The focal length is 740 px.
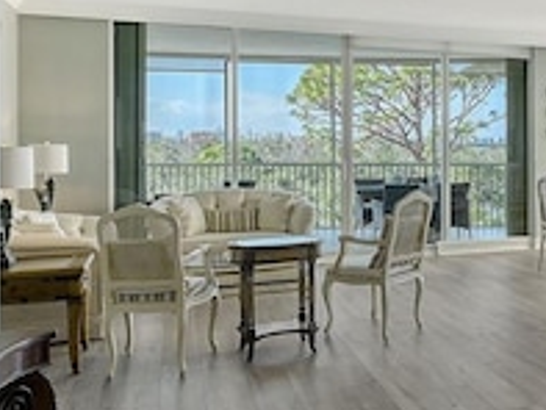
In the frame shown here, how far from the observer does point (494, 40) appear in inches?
323

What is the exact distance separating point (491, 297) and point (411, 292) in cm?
87

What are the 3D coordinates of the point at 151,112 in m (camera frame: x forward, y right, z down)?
(8.00, -1.09, -0.94)

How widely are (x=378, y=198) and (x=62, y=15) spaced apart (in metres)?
3.50

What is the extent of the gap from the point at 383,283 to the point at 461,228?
12.7 ft

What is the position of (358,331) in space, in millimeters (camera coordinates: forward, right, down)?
(5343, 623, 872)

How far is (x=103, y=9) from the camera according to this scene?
24.8 feet

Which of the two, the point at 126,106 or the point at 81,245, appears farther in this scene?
the point at 126,106

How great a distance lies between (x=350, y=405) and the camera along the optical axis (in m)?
3.87

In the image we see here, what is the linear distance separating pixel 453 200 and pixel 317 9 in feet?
9.10

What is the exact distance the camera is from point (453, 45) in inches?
329

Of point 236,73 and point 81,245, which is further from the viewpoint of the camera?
point 236,73

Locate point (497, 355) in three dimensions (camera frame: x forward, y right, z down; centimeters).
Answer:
(444, 135, 93)

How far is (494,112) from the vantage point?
8593 mm

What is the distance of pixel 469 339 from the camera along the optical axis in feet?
16.0

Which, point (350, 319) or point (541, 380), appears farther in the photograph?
point (350, 319)

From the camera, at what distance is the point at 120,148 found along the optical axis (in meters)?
7.87

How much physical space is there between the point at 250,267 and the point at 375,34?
12.7 ft

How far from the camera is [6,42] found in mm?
7116

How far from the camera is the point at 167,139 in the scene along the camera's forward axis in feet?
26.4

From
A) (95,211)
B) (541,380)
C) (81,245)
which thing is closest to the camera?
(541,380)

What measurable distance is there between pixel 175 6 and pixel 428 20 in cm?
248

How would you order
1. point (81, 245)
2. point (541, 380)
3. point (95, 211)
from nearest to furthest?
point (541, 380), point (81, 245), point (95, 211)
